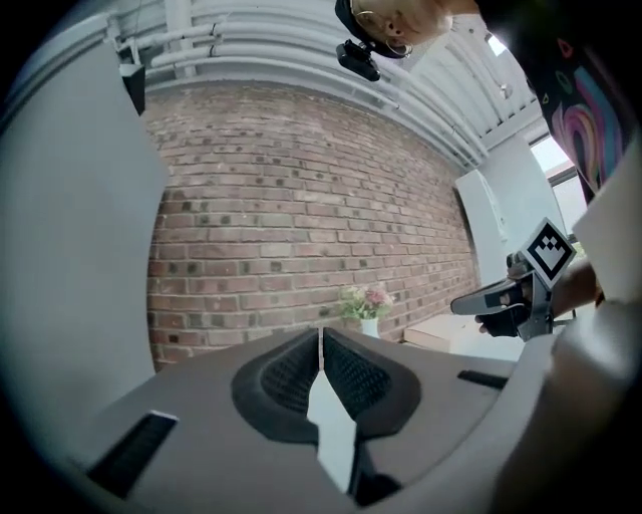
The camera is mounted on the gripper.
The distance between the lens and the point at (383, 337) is 623 millimeters.
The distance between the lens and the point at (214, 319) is 426 millimeters.
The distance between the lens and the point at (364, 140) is 893 millimeters.
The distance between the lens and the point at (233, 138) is 582 millimeters.
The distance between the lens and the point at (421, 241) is 850 millimeters.
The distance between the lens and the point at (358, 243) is 676 millimeters.
